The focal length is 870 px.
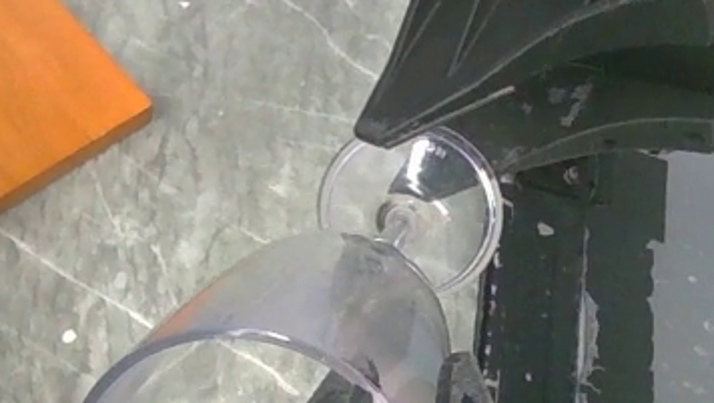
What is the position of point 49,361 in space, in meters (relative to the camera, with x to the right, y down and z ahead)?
(-0.157, 0.083, 0.460)

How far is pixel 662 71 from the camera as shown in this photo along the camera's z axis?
0.301 m

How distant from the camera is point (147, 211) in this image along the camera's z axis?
505 mm

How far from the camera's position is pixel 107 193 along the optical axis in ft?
1.656

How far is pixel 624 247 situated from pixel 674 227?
0.163ft

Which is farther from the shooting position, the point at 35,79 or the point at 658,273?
the point at 658,273

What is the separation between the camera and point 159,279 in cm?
49.1

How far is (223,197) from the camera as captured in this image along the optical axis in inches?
20.45

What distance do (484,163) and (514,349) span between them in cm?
24.0

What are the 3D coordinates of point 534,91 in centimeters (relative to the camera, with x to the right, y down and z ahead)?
(6.6, -4.1, 32.0)

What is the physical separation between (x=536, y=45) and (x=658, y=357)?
33.6 cm

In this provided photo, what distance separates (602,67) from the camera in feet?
1.031

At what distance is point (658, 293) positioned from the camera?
22.09 inches

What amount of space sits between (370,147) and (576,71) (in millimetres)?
83

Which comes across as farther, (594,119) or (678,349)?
(678,349)

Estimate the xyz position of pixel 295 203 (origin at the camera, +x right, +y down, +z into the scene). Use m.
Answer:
(-0.035, 0.002, 0.528)

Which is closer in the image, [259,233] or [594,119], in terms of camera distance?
[594,119]

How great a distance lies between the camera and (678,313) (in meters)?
0.559

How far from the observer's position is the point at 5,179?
47.4 cm

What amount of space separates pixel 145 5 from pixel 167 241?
0.517 ft

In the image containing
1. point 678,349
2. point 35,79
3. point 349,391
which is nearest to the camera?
point 349,391

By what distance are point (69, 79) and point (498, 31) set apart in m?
0.301

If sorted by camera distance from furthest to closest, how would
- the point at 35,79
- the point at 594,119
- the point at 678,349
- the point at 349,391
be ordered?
the point at 678,349, the point at 35,79, the point at 594,119, the point at 349,391
